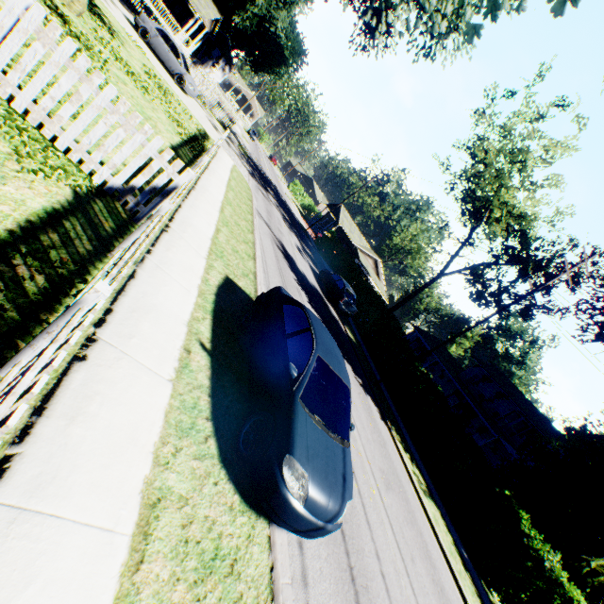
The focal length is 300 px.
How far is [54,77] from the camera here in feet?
21.6

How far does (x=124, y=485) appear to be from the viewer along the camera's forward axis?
9.27ft

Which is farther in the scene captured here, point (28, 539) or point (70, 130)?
point (70, 130)

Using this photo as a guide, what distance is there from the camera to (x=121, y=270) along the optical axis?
9.33ft

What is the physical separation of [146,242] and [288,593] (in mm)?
4609

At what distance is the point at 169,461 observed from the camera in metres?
3.36

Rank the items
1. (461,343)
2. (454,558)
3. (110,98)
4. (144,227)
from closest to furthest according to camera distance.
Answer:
(144,227), (110,98), (454,558), (461,343)

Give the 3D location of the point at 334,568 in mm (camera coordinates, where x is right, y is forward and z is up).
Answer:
(518, 4801, -4238)

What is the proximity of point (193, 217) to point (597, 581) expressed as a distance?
19001mm

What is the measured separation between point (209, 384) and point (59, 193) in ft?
12.1

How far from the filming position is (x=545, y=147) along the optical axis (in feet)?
63.4

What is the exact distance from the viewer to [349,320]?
2333 centimetres

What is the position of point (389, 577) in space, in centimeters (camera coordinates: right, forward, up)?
(174, 604, -550)

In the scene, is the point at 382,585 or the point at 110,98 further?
the point at 382,585

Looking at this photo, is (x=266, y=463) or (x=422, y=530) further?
(x=422, y=530)

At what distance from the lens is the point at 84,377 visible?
3111 mm

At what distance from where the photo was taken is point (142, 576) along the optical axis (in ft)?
8.27

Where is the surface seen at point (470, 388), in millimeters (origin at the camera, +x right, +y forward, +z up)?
(19872, 35625, -10187)

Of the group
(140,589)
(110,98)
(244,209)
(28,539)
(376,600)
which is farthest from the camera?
(244,209)

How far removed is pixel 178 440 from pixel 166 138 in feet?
37.0

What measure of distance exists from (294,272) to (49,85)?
11.9 meters

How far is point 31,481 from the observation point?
229 centimetres

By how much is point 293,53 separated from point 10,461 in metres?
48.4
